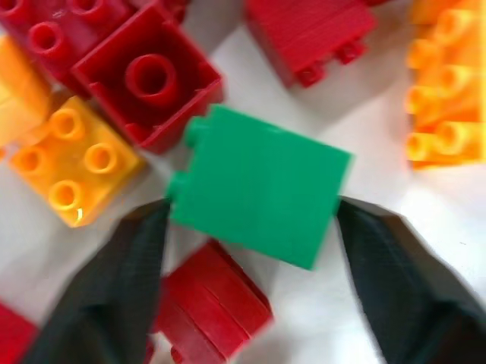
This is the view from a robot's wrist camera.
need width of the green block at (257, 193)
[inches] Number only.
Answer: 1.7
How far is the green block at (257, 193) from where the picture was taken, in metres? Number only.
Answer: 0.086
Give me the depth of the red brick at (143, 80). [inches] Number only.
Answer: 3.7
